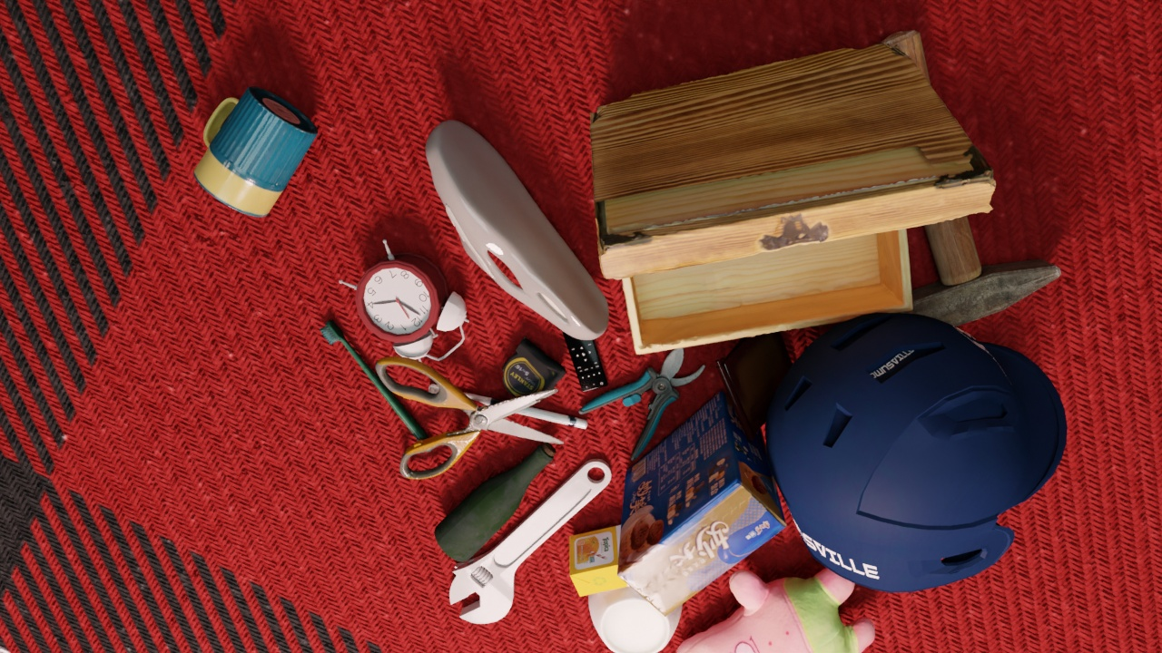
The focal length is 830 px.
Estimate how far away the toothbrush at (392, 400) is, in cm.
95.5
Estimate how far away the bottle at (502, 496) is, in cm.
96.5
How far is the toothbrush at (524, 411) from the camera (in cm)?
95.1
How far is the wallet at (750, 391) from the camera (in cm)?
87.0
